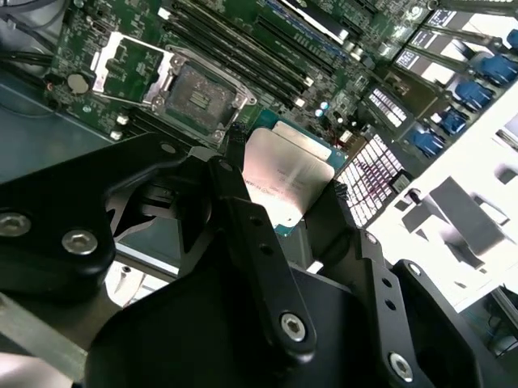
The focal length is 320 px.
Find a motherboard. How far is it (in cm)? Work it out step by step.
Pixel: (184, 69)
Edge pixels: (48, 75), (375, 75)
Span in the image = 375 - 48 = 327 px
Physical span ≈ 33.1 cm
Distance from the camera = focal length * physical span / span in the image = 320 * 33.1 / 327 = 32.4 cm
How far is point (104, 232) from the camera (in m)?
0.068
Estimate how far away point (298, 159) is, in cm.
14.1
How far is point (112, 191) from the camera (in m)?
0.081
